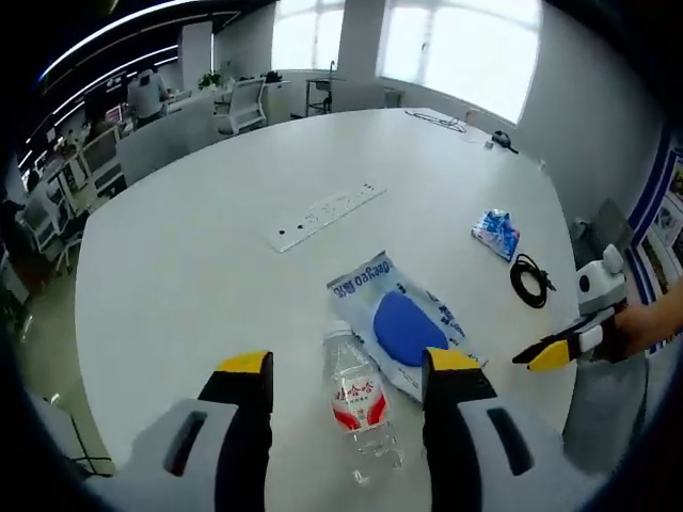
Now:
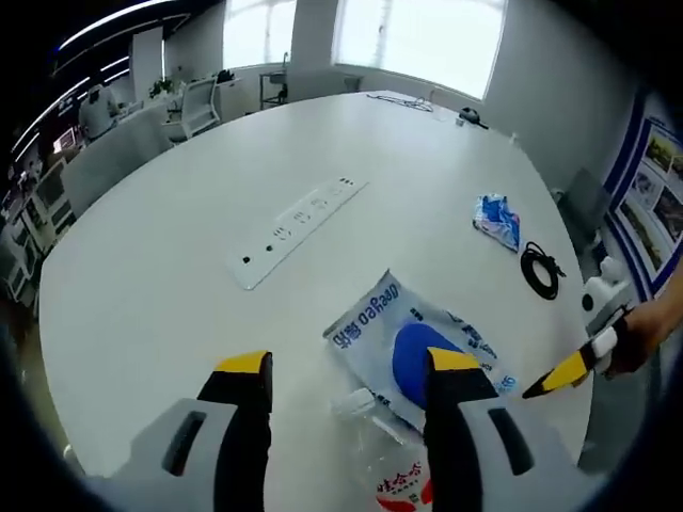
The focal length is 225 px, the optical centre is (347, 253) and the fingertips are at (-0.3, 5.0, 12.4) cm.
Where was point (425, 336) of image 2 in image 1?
[404, 304]
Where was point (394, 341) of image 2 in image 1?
[379, 303]
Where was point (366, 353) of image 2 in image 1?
[356, 305]
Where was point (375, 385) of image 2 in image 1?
[357, 327]
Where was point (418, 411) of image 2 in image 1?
[390, 361]
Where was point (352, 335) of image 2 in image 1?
[348, 290]
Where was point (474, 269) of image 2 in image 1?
[462, 267]
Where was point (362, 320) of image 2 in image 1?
[357, 281]
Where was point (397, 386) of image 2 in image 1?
[374, 334]
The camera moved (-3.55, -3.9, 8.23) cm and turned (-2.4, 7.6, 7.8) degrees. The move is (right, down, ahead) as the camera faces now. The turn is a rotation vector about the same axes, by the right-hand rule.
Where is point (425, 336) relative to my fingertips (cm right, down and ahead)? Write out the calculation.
In image 1: (404, 304)
Lens distortion: too large to triangulate
Depth ≈ 21.0 cm
Right of the camera ≈ 7.9 cm
Down from the camera ≈ 8.5 cm
Offset = (right, down, depth) − fingertips = (7.9, 8.5, 21.0) − (-0.3, 5.0, 12.4) = (8.2, 3.5, 8.6) cm
Between the fingers? no
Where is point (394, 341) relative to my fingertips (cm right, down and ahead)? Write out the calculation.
In image 1: (379, 303)
Lens distortion: too large to triangulate
Depth ≈ 20.4 cm
Right of the camera ≈ 4.5 cm
Down from the camera ≈ 8.6 cm
Offset = (right, down, depth) − fingertips = (4.5, 8.6, 20.4) − (-0.3, 5.0, 12.4) = (4.8, 3.6, 8.0) cm
Between the fingers? no
